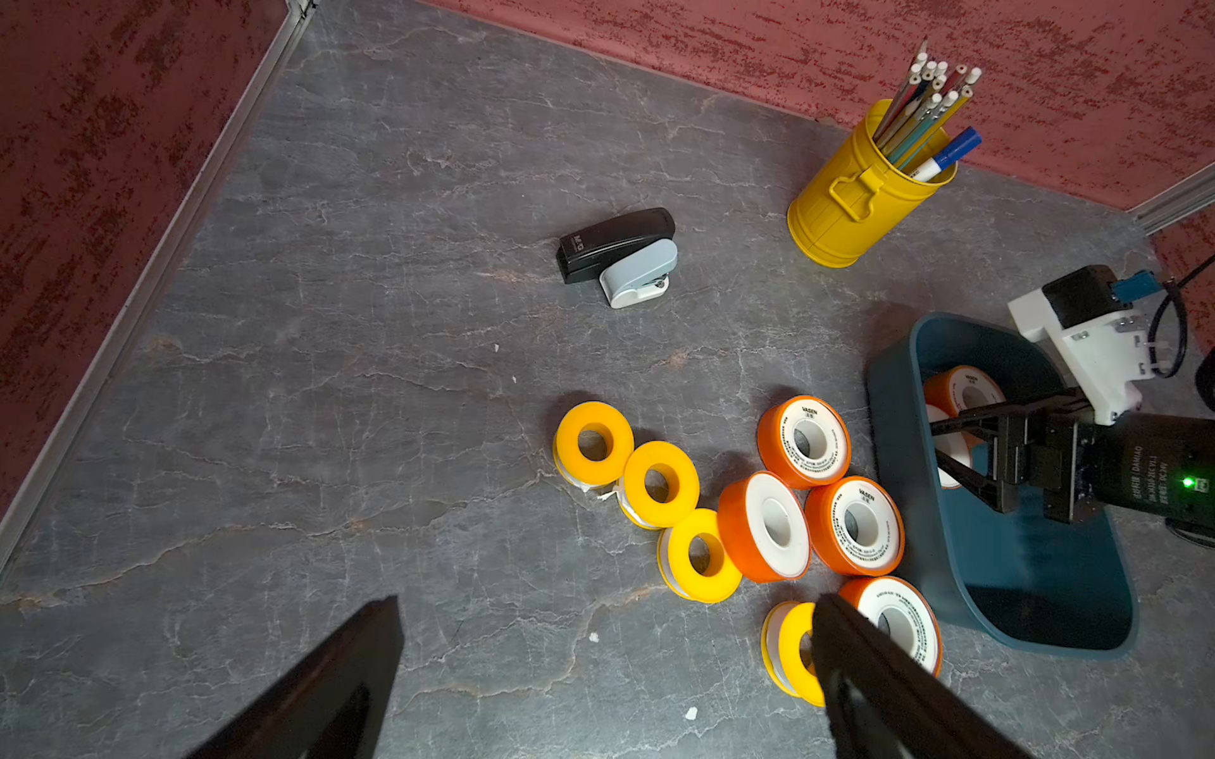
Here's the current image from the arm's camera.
far object the labelled roll at 761,520 vs the dark teal storage box: The dark teal storage box
the orange sealing tape roll at 803,433 grasp width: 7.9cm
3D dist the dark teal storage box at 1027,578 to the orange sealing tape roll at 803,433: 22.8cm
the yellow pen bucket depth value: 38.5cm
